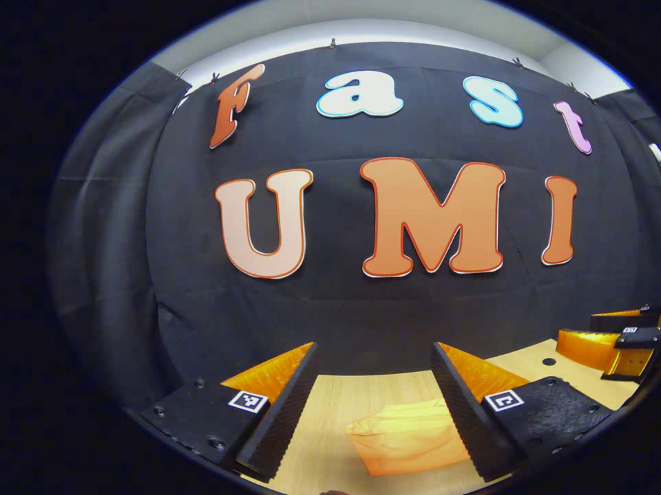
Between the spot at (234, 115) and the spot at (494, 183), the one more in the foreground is the spot at (494, 183).
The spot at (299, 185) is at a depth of 52.8 centimeters.
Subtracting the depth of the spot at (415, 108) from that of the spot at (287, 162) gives 12.5 centimeters.
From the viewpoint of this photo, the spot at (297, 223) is 54.4 centimeters away.
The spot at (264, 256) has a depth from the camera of 58.5 centimeters.
